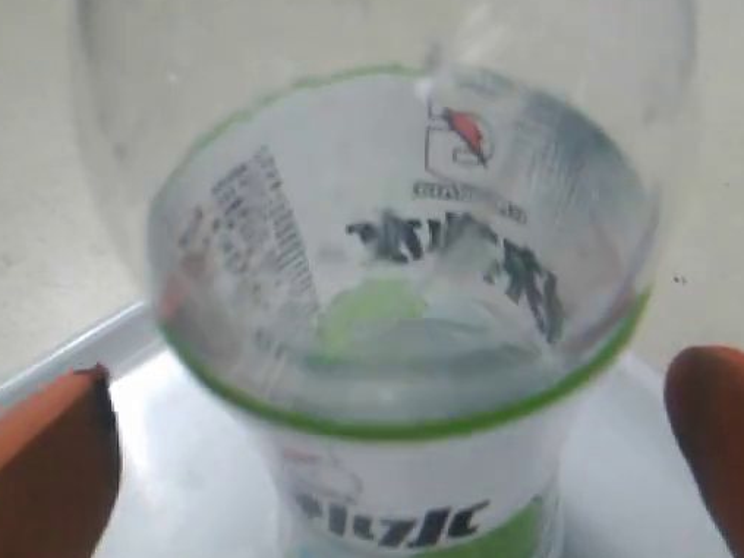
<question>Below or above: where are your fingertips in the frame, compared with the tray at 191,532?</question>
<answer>In the frame, the fingertips are above the tray at 191,532.</answer>
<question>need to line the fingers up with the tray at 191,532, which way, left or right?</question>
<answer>Pretty sure it's left.</answer>
